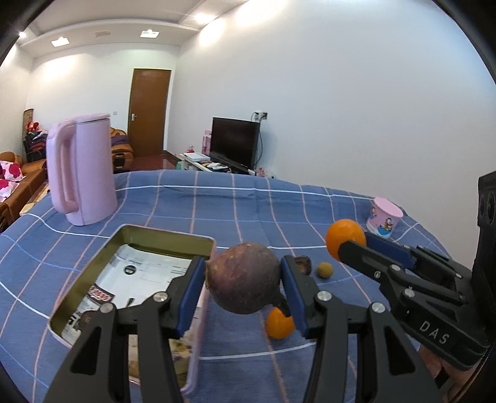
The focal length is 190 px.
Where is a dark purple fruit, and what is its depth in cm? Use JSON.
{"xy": [245, 276], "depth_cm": 9.7}
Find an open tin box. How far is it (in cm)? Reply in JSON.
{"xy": [161, 236], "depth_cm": 25.5}
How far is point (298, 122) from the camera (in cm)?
136.8
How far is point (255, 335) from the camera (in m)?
0.177
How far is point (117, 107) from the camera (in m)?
2.823
